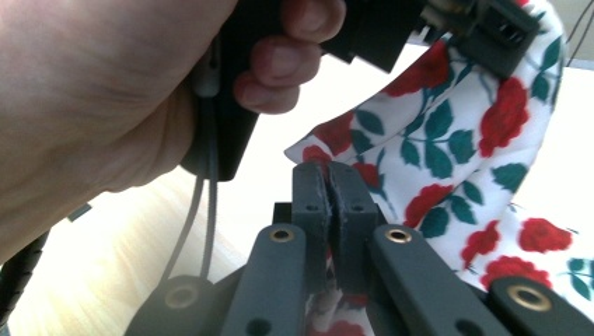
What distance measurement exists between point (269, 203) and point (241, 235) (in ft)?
0.130

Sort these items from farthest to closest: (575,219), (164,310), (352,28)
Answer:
(575,219), (352,28), (164,310)

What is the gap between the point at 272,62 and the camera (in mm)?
87

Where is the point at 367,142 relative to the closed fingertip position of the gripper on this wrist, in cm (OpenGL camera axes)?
(2.7, 1.9, -4.0)

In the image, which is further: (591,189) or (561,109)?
(561,109)

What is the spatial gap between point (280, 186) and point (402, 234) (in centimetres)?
20.6

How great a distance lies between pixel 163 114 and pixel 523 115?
150 millimetres

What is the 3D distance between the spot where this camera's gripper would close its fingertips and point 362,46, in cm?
5.4

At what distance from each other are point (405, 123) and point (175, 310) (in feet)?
0.408

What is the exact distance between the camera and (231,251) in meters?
0.239

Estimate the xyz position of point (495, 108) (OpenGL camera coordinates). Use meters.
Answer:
(0.089, 0.027, -0.136)

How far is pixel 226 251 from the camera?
0.788ft

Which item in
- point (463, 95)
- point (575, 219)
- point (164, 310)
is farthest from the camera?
point (575, 219)

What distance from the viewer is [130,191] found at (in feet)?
1.018

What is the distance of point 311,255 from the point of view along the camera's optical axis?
0.311 ft

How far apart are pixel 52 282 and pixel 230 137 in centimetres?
23.2

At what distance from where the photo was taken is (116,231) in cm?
27.1

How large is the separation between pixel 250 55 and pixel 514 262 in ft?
0.705

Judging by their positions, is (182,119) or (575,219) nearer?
(182,119)

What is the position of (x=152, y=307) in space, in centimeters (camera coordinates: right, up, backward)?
(-3.0, -2.9, -6.3)

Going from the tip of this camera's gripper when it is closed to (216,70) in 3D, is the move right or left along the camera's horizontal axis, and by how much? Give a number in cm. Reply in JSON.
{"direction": "left", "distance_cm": 3.3}

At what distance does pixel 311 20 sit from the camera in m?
0.083

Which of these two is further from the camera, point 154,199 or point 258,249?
point 154,199

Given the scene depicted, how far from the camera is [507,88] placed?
13.4 cm

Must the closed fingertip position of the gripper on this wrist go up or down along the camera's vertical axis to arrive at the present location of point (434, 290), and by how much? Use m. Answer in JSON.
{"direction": "down", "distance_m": 0.020}

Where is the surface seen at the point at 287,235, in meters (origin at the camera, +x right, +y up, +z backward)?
(-0.002, -0.019, -0.085)

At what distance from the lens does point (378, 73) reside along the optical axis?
448mm
